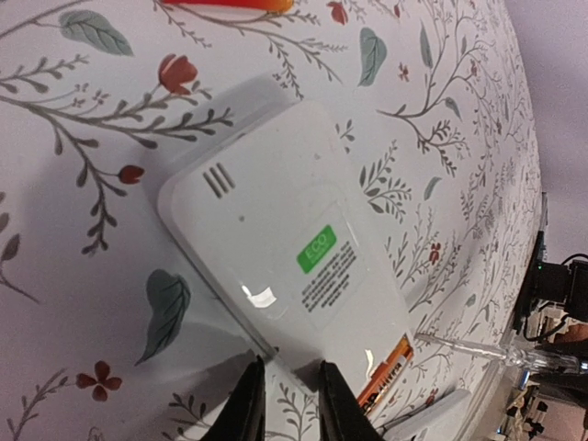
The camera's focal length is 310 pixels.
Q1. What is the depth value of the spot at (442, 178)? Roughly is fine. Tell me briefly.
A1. 7 in or so.

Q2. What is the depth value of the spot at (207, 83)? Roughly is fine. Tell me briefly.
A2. 3 in, roughly.

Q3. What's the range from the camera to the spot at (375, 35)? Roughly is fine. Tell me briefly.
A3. Looks like 5 in.

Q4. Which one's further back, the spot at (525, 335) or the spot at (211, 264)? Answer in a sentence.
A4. The farther one is the spot at (525, 335).

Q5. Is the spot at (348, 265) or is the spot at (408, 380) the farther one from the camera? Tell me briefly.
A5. Looks like the spot at (408, 380).

